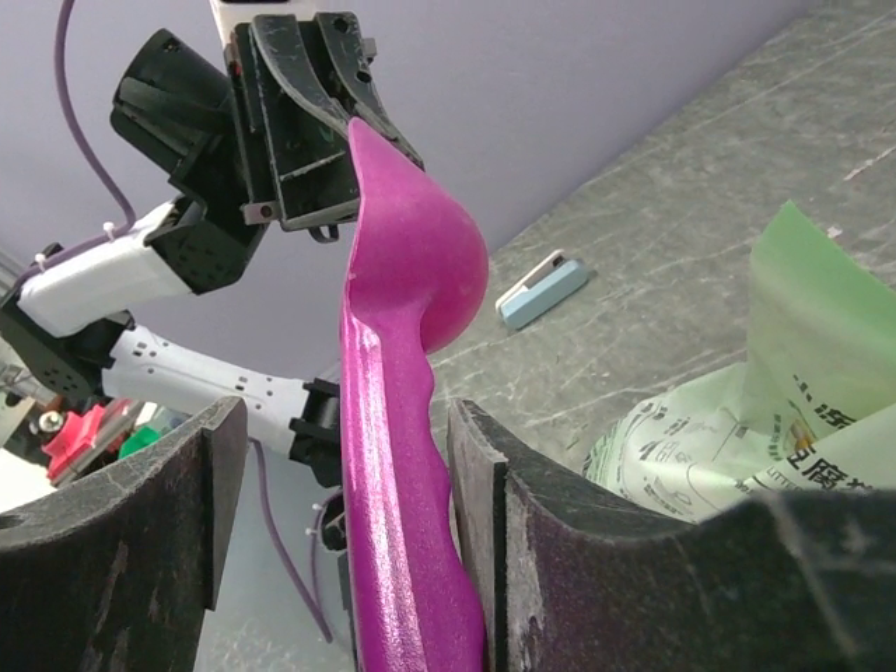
Prompt: Is the green printed litter bag at (823, 416) neither right of the centre nor in the exact middle of the photo? Return JSON.
Response: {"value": "no"}

Prompt: Is a leftward sweep from the image centre the one that risks meeting the green printed litter bag at (823, 416)? Return JSON.
Response: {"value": "no"}

